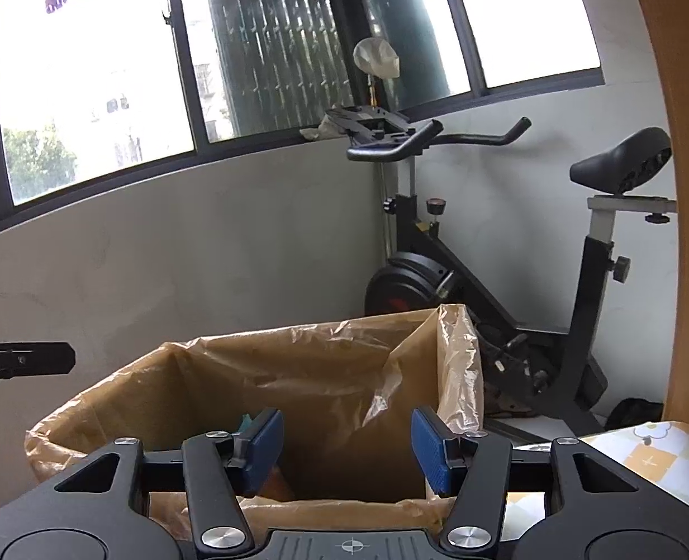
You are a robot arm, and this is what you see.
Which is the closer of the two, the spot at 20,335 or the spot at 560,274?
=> spot at 20,335
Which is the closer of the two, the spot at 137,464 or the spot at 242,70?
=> spot at 137,464
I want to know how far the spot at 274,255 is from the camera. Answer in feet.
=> 4.3
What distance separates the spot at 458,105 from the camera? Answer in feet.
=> 4.4
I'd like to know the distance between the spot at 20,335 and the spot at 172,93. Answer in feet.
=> 3.1
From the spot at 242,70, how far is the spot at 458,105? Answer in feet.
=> 2.7
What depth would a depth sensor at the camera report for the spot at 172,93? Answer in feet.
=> 4.3
